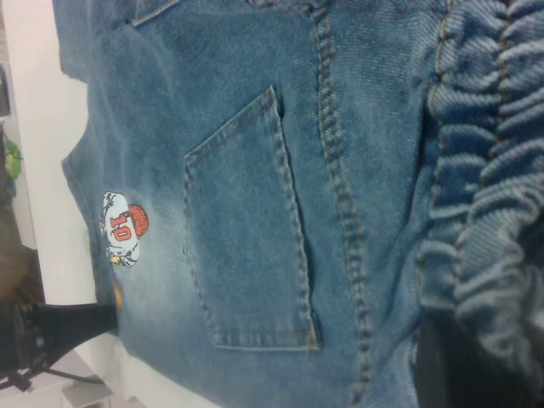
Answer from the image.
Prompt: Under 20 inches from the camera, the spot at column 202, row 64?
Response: yes

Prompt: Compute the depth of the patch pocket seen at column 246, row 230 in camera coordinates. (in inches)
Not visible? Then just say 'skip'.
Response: 10.5

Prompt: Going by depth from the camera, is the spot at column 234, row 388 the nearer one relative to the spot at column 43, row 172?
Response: yes

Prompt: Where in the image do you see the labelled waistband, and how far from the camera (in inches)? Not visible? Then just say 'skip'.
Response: skip

